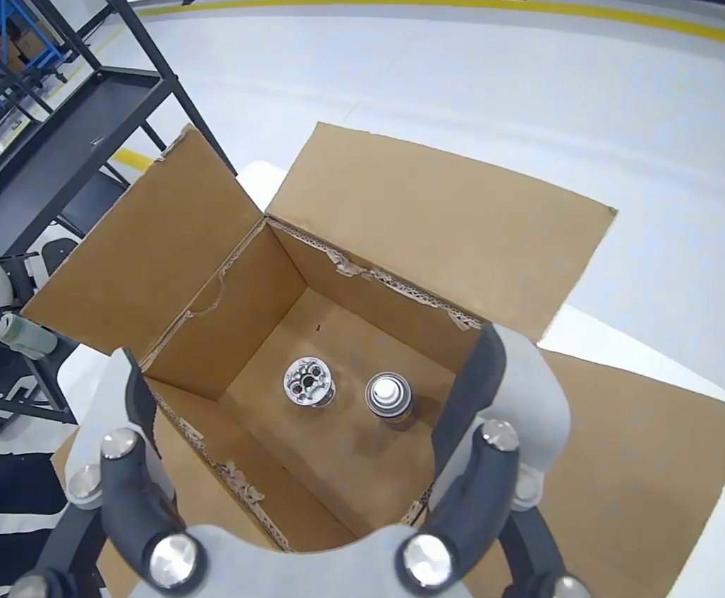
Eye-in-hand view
| range delta the point at [585, 171] minus the point at [169, 464] | 95 cm |
| less depth (the tabletop at [616, 336] vs the point at [352, 537]) | the point at [352, 537] |
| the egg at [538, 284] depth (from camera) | egg not found |
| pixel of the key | no key in this image |
| camera depth of the box at [441, 224] | 31 cm |
